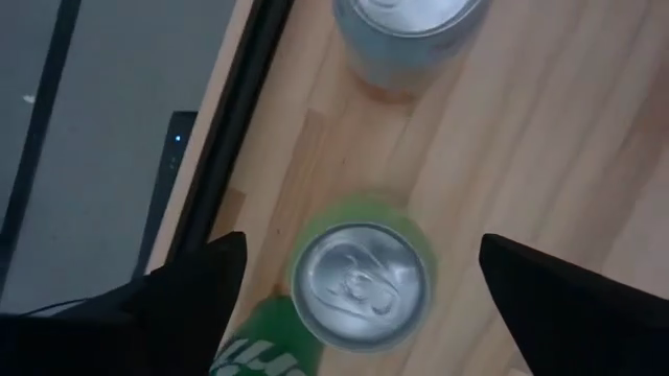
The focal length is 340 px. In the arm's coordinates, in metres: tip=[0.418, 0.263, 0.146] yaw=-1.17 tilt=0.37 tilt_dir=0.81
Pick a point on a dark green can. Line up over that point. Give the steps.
Dark green can: at (262, 350)
Where the gripper would land: (370, 242)
Offset right in the picture ~ -0.059 m
Offset up in the picture ~ -0.065 m
Picture right, in the arm's axes = (cos(yaw), sin(yaw)) = (cos(-1.17), sin(-1.17)) = (0.390, -0.921)
Picture up, in the arm's axes = (-sin(yaw), cos(yaw)) = (0.921, 0.390)
Move = offset right * picture right + offset up * picture up = -0.059 * (0.390, -0.921) + (-0.065) * (0.921, 0.390) = (-0.083, 0.029) m
New position = tip + move = (0.418, 0.263) + (-0.083, 0.029) = (0.335, 0.292) m
Distance to move = sqrt((-0.083)**2 + 0.029**2) = 0.088 m
Lined up to begin with (within 0.02 m)? 0.088 >= 0.02, so no
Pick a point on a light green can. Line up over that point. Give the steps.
Light green can: at (361, 282)
Where the gripper would land: (370, 242)
Offset right in the picture ~ -0.004 m
Offset up in the picture ~ -0.016 m
Picture right, in the arm's axes = (cos(yaw), sin(yaw)) = (cos(-1.17), sin(-1.17)) = (0.390, -0.921)
Picture up, in the arm's axes = (-sin(yaw), cos(yaw)) = (0.921, 0.390)
Move = offset right * picture right + offset up * picture up = -0.004 * (0.390, -0.921) + (-0.016) * (0.921, 0.390) = (-0.016, -0.003) m
New position = tip + move = (0.418, 0.263) + (-0.016, -0.003) = (0.402, 0.260) m
Distance to move = sqrt((-0.016)**2 + (-0.003)**2) = 0.016 m
Lined up to begin with (within 0.02 m)? 0.016 < 0.02, so yes
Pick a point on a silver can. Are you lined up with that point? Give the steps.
Silver can: at (408, 32)
Where the gripper would land: (370, 242)
Offset right in the picture ~ 0.013 m
Offset up in the picture ~ 0.080 m
Picture right, in the arm's axes = (cos(yaw), sin(yaw)) = (cos(-1.17), sin(-1.17)) = (0.390, -0.921)
Picture up, in the arm's axes = (-sin(yaw), cos(yaw)) = (0.921, 0.390)
Move = offset right * picture right + offset up * picture up = 0.013 * (0.390, -0.921) + 0.080 * (0.921, 0.390) = (0.079, 0.019) m
New position = tip + move = (0.418, 0.263) + (0.079, 0.019) = (0.497, 0.282) m
Distance to move = sqrt(0.079**2 + 0.019**2) = 0.081 m
Lined up (within 0.02 m)? 0.081 >= 0.02, so no
